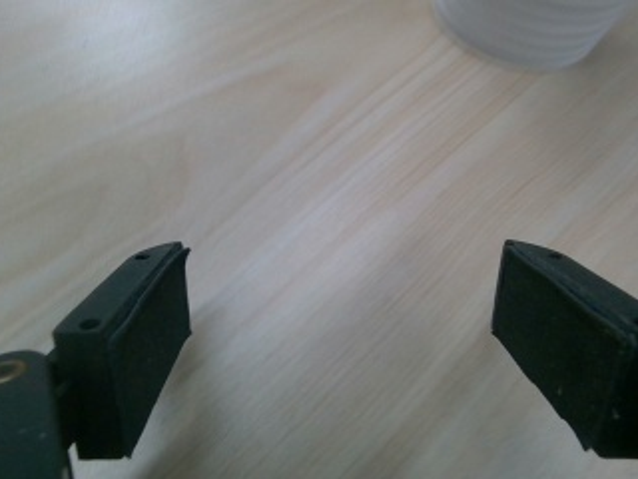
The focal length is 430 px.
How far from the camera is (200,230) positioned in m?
0.128

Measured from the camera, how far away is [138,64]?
0.504 feet

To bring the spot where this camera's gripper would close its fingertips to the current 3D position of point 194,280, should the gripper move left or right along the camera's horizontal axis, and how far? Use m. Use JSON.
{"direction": "left", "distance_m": 0.040}

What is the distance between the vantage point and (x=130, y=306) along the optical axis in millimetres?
70

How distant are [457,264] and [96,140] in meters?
0.121

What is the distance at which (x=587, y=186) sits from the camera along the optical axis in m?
0.154

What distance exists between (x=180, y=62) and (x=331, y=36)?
6.1cm

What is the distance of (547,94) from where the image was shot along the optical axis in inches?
6.79

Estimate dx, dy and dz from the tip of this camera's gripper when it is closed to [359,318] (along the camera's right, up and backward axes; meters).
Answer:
(0.007, -0.015, -0.008)

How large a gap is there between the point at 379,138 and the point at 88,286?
0.104 metres

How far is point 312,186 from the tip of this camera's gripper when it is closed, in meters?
0.036

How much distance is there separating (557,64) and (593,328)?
0.477 ft

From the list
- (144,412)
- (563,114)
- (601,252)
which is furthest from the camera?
(563,114)

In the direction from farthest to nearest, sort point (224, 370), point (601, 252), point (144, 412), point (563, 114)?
point (563, 114)
point (601, 252)
point (224, 370)
point (144, 412)

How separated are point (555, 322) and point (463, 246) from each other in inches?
2.26

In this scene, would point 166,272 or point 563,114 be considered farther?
point 563,114

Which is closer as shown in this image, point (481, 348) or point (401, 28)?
point (481, 348)

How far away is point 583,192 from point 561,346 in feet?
0.308

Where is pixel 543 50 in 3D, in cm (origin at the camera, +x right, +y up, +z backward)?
(8.7, 7.3, -17.1)

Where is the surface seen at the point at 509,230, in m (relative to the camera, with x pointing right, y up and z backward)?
(0.061, 0.003, -0.142)

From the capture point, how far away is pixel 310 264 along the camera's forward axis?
0.127 m

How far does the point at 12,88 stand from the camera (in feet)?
0.465

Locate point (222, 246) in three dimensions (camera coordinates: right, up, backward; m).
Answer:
(-0.029, -0.002, -0.126)

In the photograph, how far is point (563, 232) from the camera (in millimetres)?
144

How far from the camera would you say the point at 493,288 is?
5.15 inches

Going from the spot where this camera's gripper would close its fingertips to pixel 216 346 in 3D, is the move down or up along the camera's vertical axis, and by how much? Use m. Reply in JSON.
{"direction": "down", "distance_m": 0.021}

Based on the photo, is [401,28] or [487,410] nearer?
[487,410]
